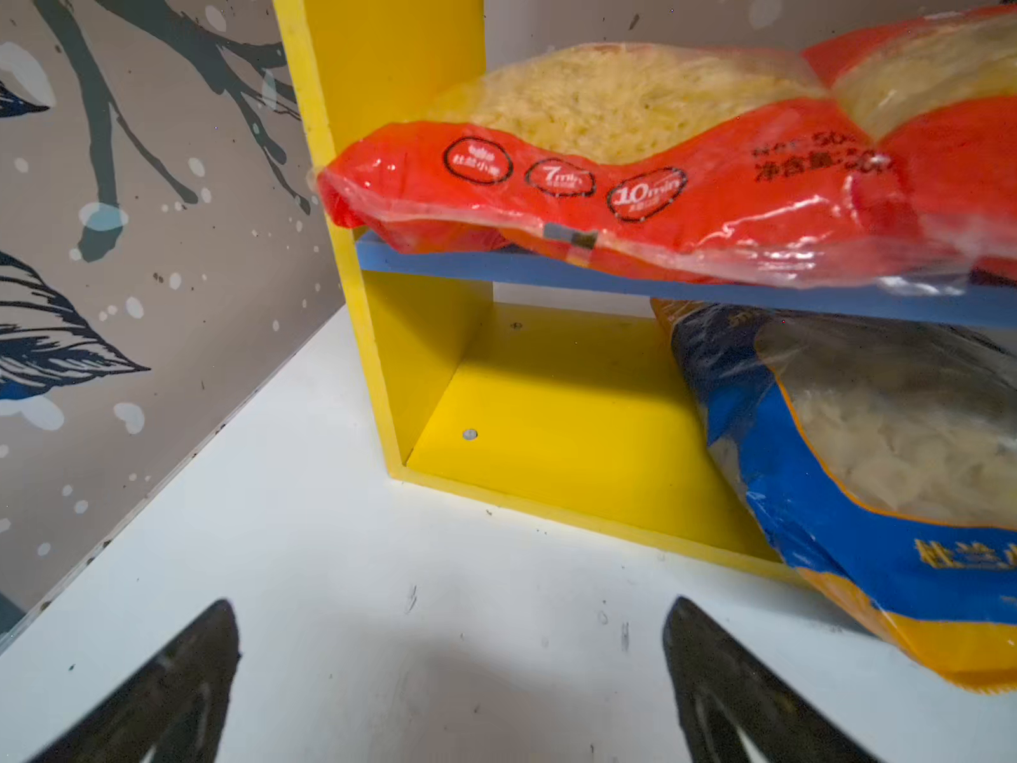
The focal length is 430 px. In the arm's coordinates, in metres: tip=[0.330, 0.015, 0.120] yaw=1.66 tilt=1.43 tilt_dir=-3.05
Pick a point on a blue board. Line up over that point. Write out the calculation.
Blue board: pixel (540, 271)
Going straight down, the gripper lands: below the picture
Offset right in the picture ~ 0.038 m
Offset up in the picture ~ 0.097 m
Picture right, in the arm's axes = (cos(yaw), sin(yaw)) = (cos(1.66), sin(1.66)) = (-0.089, 0.996)
Picture up, in the arm's axes = (-sin(yaw), cos(yaw)) = (-0.996, -0.089)
Move = offset right * picture right + offset up * picture up = 0.038 * (-0.089, 0.996) + 0.097 * (-0.996, -0.089) = (-0.100, 0.029) m
New position = tip + move = (0.330, 0.015) + (-0.100, 0.029) = (0.230, 0.044) m
Distance to move = sqrt((-0.100)**2 + 0.029**2) = 0.104 m
Lined up before moving (within 0.02 m)? 0.104 >= 0.02, so no
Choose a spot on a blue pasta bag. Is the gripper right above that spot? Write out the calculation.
Blue pasta bag: pixel (883, 430)
Going straight down, the gripper lands: below the picture
Offset right in the picture ~ 0.183 m
Offset up in the picture ~ 0.083 m
Picture right, in the arm's axes = (cos(yaw), sin(yaw)) = (cos(1.66), sin(1.66)) = (-0.089, 0.996)
Picture up, in the arm's axes = (-sin(yaw), cos(yaw)) = (-0.996, -0.089)
Move = offset right * picture right + offset up * picture up = 0.183 * (-0.089, 0.996) + 0.083 * (-0.996, -0.089) = (-0.099, 0.175) m
New position = tip + move = (0.330, 0.015) + (-0.099, 0.175) = (0.231, 0.190) m
Distance to move = sqrt((-0.099)**2 + 0.175**2) = 0.201 m
Lined up (within 0.02 m)? 0.201 >= 0.02, so no
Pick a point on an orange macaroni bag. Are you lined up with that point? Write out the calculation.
Orange macaroni bag: pixel (663, 163)
Going straight down, the gripper lands: below the picture
Offset right in the picture ~ 0.071 m
Offset up in the picture ~ 0.091 m
Picture right, in the arm's axes = (cos(yaw), sin(yaw)) = (cos(1.66), sin(1.66)) = (-0.089, 0.996)
Picture up, in the arm's axes = (-sin(yaw), cos(yaw)) = (-0.996, -0.089)
Move = offset right * picture right + offset up * picture up = 0.071 * (-0.089, 0.996) + 0.091 * (-0.996, -0.089) = (-0.097, 0.063) m
New position = tip + move = (0.330, 0.015) + (-0.097, 0.063) = (0.233, 0.078) m
Distance to move = sqrt((-0.097)**2 + 0.063**2) = 0.116 m
Lined up (within 0.02 m)? 0.116 >= 0.02, so no
